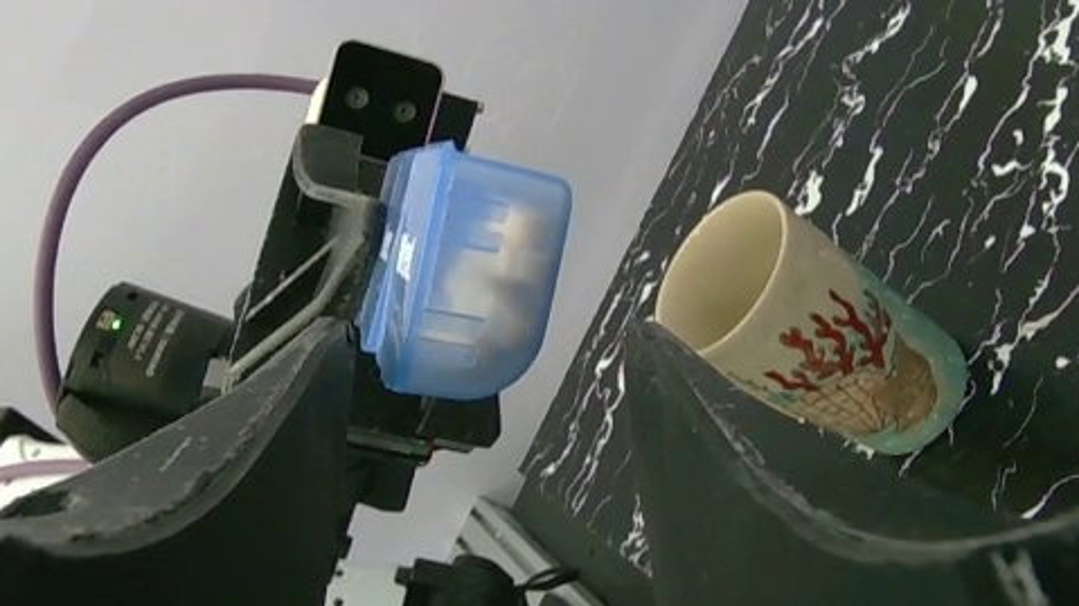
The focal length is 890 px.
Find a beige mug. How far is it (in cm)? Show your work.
Location: (834, 379)
Opposite edges: (688, 236), (937, 433)
Apparent span = sqrt((937 - 688)^2 + (433 - 236)^2) = 318 px
Physical span: about 15.7 cm
Depth = focal length * physical span / apparent span = 890 * 15.7 / 318 = 43.9 cm
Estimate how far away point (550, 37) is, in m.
0.874
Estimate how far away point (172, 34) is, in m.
0.772
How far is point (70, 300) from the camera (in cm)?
75.4
